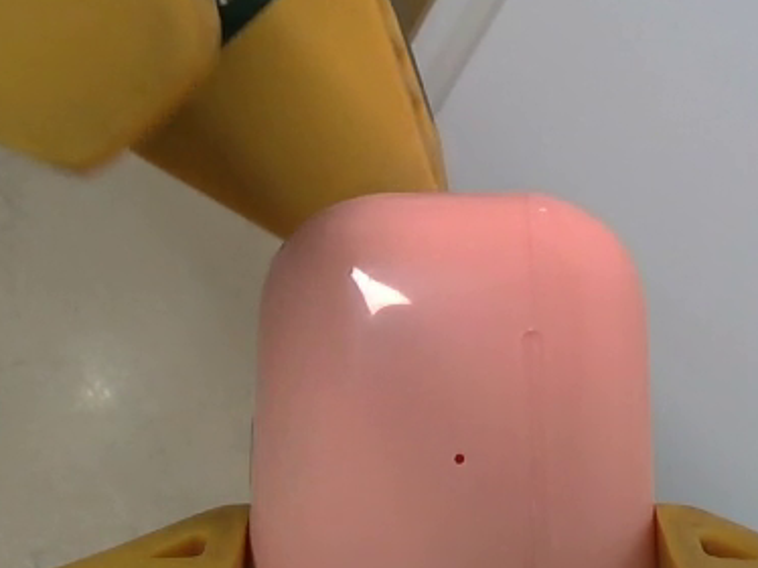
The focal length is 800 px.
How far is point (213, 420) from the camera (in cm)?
46.8
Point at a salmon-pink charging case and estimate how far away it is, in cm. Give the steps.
Position in the image: (452, 518)
Edge pixels: (252, 468), (651, 468)
Size in pixels = 651 - 252 = 399 px
Real size ≈ 4.2 cm
Distance from the camera = focal length × real size / size in pixels = 800 × 4.2 / 399 = 8.4 cm
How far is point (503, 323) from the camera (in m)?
0.081
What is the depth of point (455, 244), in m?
0.085
